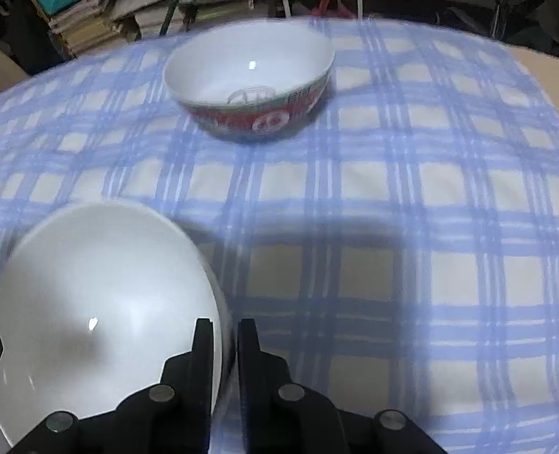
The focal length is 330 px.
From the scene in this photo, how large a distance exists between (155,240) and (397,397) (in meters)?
0.136

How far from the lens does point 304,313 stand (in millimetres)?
162

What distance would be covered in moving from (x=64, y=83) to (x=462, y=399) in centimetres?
46.6

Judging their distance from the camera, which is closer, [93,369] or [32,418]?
[32,418]

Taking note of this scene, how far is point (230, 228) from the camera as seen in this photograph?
0.190 metres

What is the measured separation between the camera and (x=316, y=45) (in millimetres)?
207

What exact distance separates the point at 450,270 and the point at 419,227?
0.096ft

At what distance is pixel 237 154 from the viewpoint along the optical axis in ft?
0.709

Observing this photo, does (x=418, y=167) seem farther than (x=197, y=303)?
Yes

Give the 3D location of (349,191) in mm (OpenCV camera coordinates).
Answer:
(41, -21, 190)

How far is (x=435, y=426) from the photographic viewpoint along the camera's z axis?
0.125m

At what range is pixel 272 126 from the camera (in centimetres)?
19.5

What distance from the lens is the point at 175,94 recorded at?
17.8 centimetres

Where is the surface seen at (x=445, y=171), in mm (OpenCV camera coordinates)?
(104, -35, 185)

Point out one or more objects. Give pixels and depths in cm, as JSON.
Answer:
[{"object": "red-patterned bowl", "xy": [251, 77], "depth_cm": 24.9}, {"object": "deep white plate", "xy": [107, 307], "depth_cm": 15.5}]

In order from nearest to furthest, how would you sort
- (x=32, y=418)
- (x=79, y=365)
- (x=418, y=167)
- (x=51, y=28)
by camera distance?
(x=32, y=418) < (x=79, y=365) < (x=418, y=167) < (x=51, y=28)

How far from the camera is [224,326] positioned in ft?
0.336

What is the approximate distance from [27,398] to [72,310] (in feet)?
0.187
